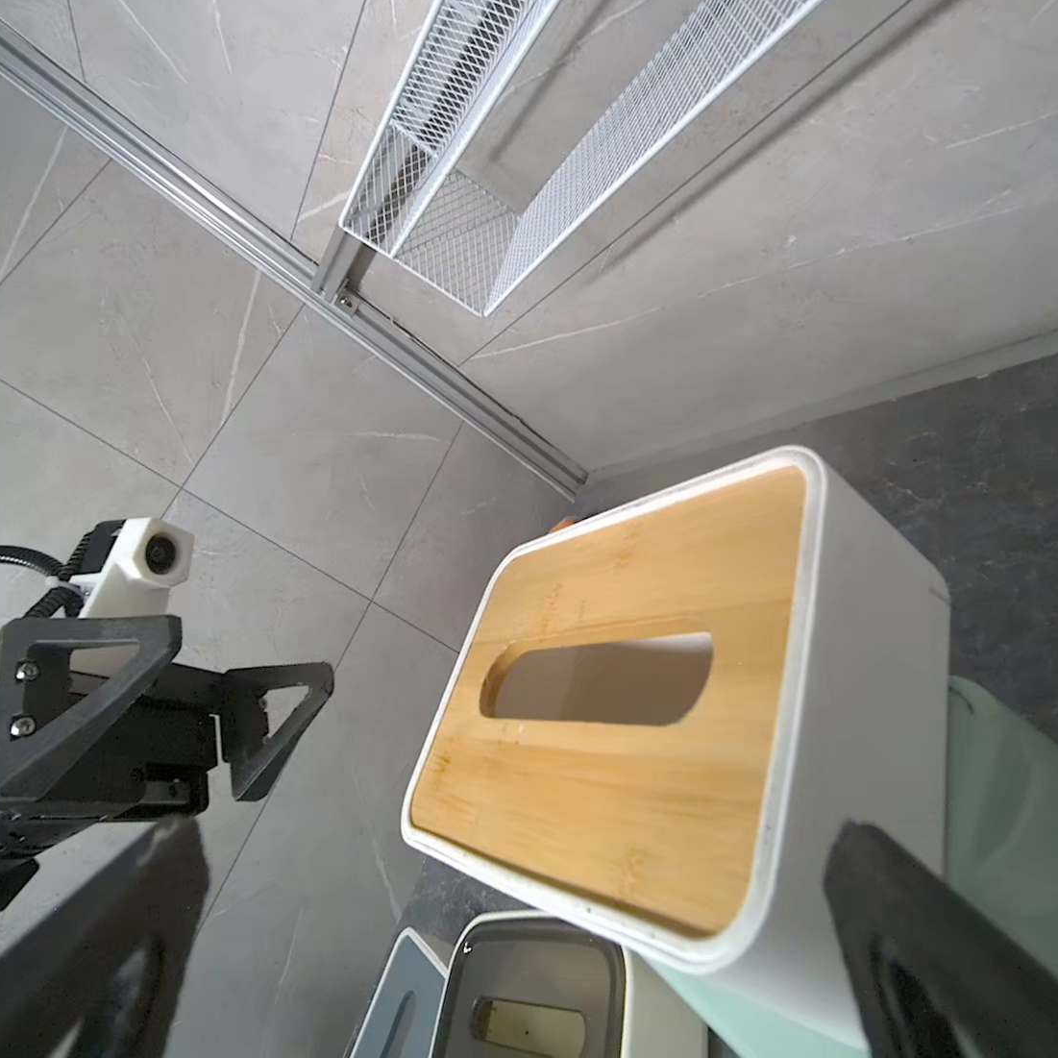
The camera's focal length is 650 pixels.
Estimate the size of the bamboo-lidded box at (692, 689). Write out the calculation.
Physical size: about 18.3 cm
Opposite edges: (484, 599), (944, 798)
Apparent size = sqrt((944 - 484)^2 + (798 - 599)^2) = 501 px
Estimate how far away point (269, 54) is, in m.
0.556
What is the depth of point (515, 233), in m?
0.546
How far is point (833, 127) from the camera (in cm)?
40.2
